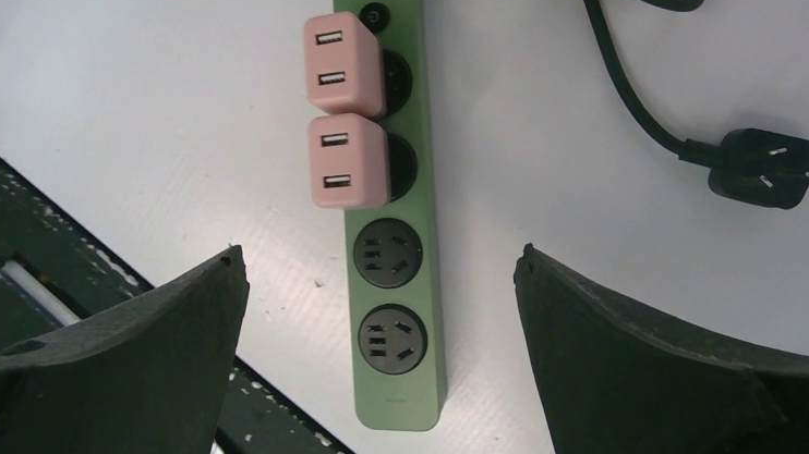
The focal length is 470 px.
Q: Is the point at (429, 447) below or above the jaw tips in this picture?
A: below
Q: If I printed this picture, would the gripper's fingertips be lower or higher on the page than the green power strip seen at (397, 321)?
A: higher
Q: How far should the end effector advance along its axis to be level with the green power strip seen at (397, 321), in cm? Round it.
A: 2 cm
